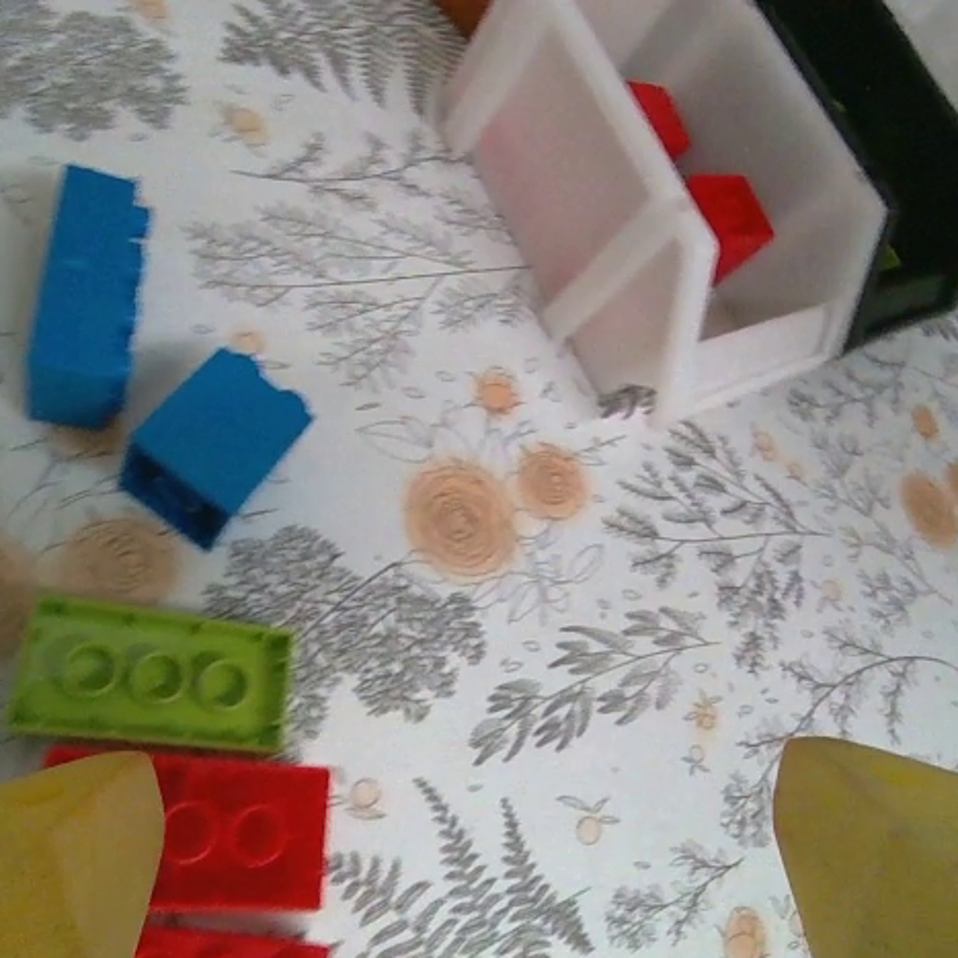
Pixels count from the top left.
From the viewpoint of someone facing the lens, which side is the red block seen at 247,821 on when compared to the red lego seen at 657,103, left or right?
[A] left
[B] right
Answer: [B]
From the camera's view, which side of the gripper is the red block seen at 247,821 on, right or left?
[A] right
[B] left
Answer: [B]
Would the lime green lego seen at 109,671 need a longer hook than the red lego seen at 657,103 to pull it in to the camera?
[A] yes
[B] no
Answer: [B]
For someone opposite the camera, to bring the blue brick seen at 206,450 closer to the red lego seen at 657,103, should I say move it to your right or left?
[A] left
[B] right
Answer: [A]
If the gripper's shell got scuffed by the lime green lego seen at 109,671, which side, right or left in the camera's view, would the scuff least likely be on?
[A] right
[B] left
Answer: [A]
